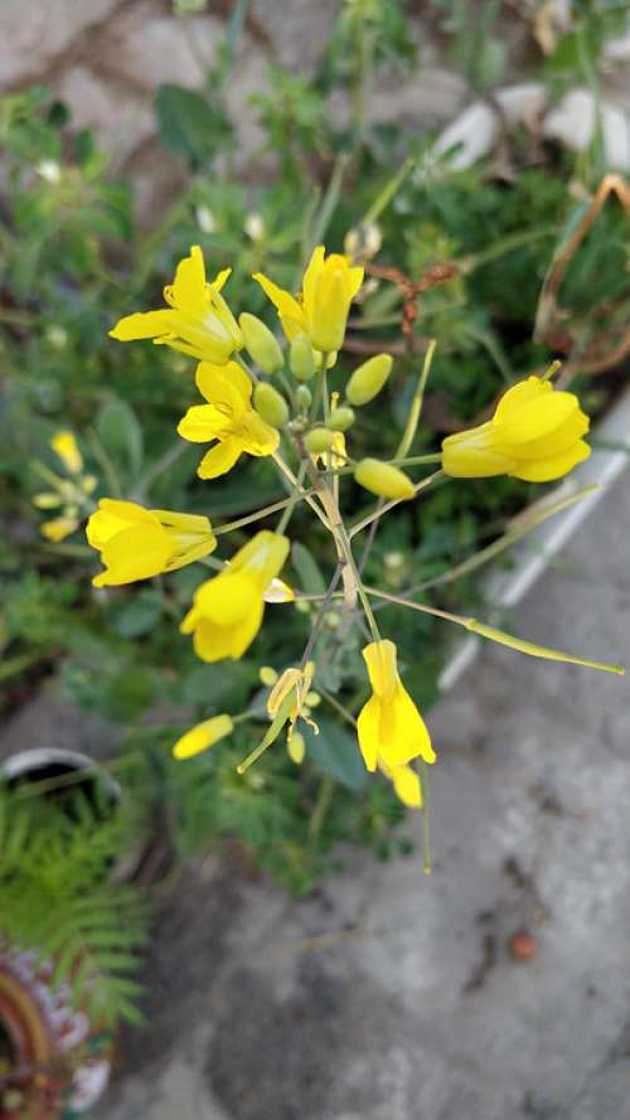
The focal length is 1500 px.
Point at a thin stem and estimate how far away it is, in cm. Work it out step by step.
Position in the image: (416, 403)
Edge pixels: (402, 459), (434, 339)
Size in the image = √((434 - 402)² + (459 - 339)²) = 124 px
Real size ≈ 1.4 cm
Distance = focal length × real size / size in the image = 1500 × 1.4 / 124 = 16.9 cm
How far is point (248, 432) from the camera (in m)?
0.162
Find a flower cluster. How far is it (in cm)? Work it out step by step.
Position in the image: (311, 473)
Edge pixels: (266, 276), (402, 800)
Size in the image = √((402 - 266)² + (800 - 276)²) = 541 px
Real size ≈ 5.9 cm
Distance = focal length × real size / size in the image = 1500 × 5.9 / 541 = 16.4 cm
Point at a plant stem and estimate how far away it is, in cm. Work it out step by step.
Position in the image: (265, 512)
Edge pixels: (214, 534), (311, 491)
Size in the image = √((311 - 214)² + (534 - 491)²) = 106 px
Real size ≈ 1.2 cm
Distance = focal length × real size / size in the image = 1500 × 1.2 / 106 = 17.0 cm
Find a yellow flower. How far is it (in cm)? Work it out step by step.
Position in the image: (522, 437)
Edge pixels: (442, 464), (586, 416)
Size in the image = √((586 - 442)² + (464 - 416)²) = 152 px
Real size ≈ 1.6 cm
Distance = focal length × real size / size in the image = 1500 × 1.6 / 152 = 15.8 cm
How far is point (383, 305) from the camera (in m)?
0.259
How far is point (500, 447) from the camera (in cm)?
15.8
